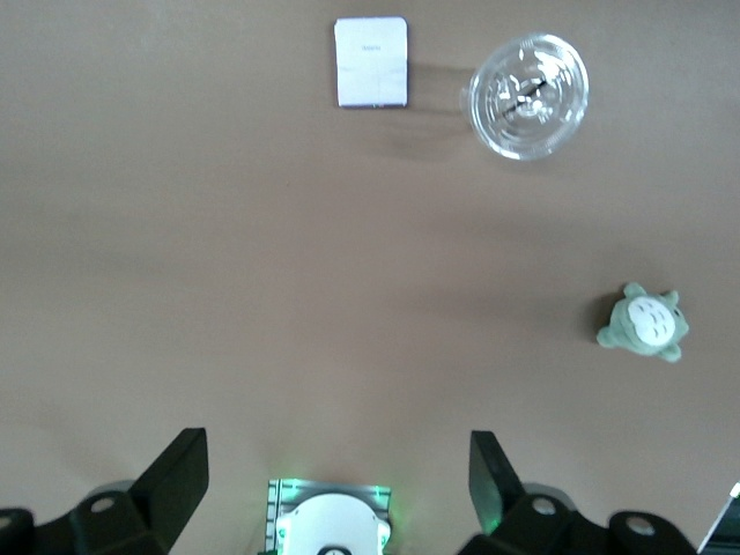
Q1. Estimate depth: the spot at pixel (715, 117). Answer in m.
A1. 0.518 meters

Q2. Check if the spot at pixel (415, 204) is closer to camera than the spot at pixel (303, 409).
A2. Yes

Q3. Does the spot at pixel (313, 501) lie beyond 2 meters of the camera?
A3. No

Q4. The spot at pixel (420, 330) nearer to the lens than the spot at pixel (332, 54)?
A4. No

